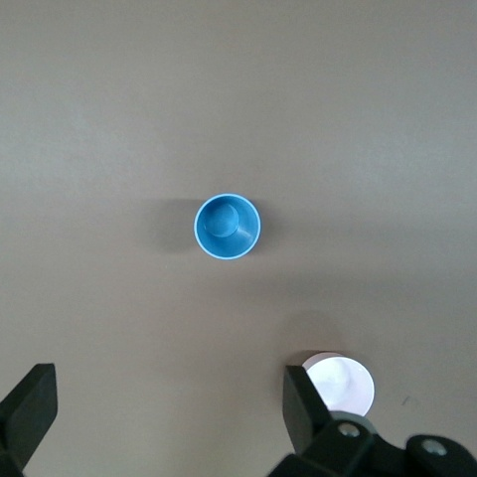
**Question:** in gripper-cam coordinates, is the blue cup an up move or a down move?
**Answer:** Up.

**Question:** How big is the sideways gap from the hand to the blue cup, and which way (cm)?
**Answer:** Right 5.9 centimeters.

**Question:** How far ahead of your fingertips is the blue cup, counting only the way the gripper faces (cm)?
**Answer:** Around 41.6 centimeters.

